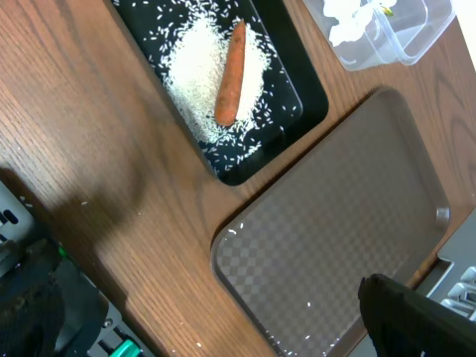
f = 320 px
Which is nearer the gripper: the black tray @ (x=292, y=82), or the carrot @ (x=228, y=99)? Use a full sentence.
Of the black tray @ (x=292, y=82) and the carrot, the fingers are closer to the carrot.
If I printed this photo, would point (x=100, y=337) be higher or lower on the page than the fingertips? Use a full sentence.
Point (x=100, y=337) is lower in the photo.
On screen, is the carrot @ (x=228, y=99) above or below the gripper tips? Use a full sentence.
The carrot @ (x=228, y=99) appears above the gripper tips in the photo.
